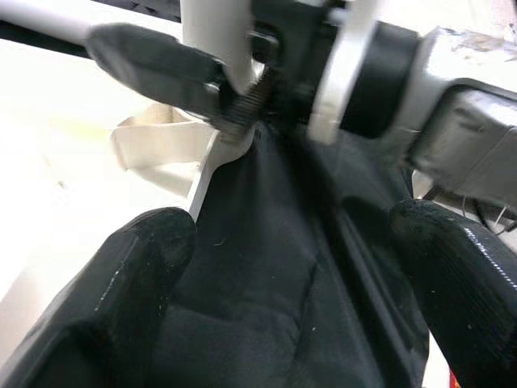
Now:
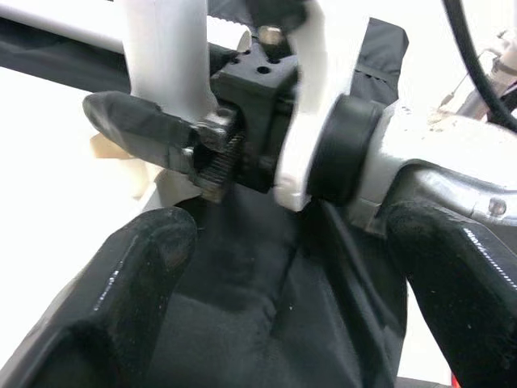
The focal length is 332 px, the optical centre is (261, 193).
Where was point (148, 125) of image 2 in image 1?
moved
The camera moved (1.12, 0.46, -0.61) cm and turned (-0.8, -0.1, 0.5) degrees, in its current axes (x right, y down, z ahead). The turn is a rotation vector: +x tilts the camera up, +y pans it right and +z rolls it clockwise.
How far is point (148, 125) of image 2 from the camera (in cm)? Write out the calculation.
Same point in image 1: it moved, so can't triangulate
Depth by eye ≈ 12.6 cm
